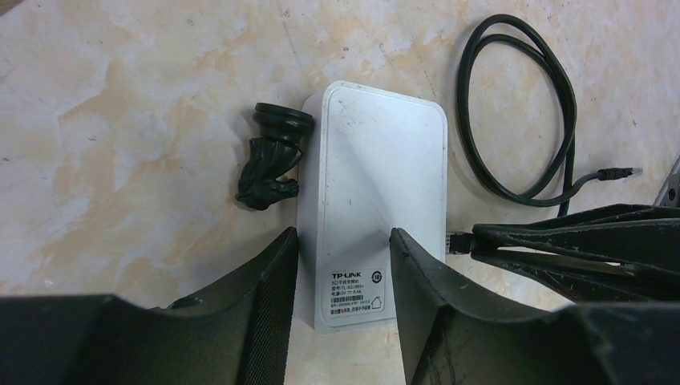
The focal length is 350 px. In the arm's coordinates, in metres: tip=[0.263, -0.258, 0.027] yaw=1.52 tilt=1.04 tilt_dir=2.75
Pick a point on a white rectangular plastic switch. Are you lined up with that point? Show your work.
White rectangular plastic switch: at (374, 162)
Where the gripper would land if it went straight down: (345, 237)
Error right in the image ≈ 0.008 m
Error up in the image ≈ 0.031 m
Image right, in the arm's axes = (cos(yaw), sin(yaw)) = (cos(1.52), sin(1.52)) = (0.051, 0.999)
Image up, in the arm's axes = (-sin(yaw), cos(yaw)) = (-0.999, 0.051)
Move = error right * image right + error up * image up = 0.008 * (0.051, 0.999) + 0.031 * (-0.999, 0.051) = (-0.031, 0.010) m
New position = tip + move = (0.263, -0.258) + (-0.031, 0.010) = (0.232, -0.248) m
Distance to move = sqrt((-0.031)^2 + 0.010^2) = 0.033 m
Lined up (within 0.02 m)? 0.033 >= 0.02, so no
